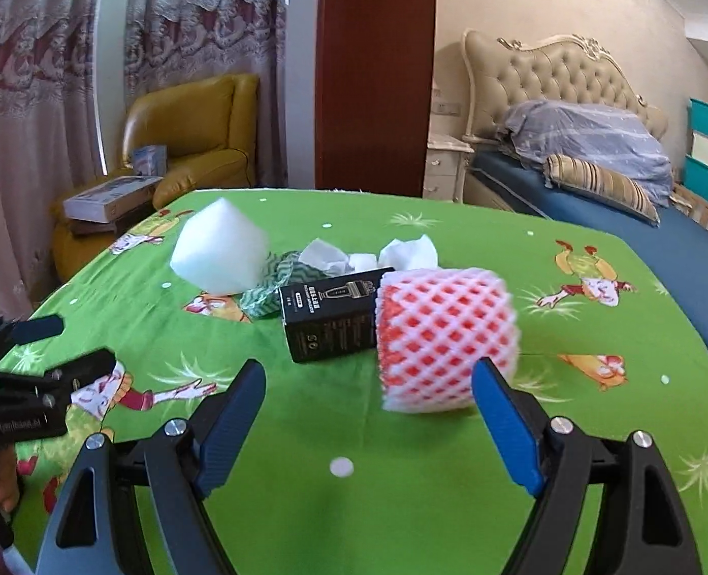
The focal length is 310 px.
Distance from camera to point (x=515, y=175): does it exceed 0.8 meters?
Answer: Yes
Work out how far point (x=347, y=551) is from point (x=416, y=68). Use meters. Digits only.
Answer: 0.797
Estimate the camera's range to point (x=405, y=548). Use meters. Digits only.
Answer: 0.109
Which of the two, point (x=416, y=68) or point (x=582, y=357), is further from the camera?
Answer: point (x=416, y=68)
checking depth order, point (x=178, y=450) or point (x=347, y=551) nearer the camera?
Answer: point (x=178, y=450)
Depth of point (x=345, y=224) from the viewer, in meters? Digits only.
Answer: 0.388
